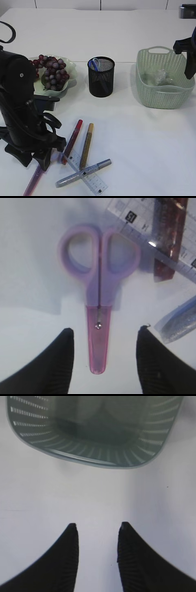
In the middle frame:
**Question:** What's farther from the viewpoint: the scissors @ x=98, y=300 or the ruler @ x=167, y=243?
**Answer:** The scissors

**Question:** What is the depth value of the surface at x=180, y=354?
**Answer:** 177 millimetres

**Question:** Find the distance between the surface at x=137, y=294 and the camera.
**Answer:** 146 millimetres

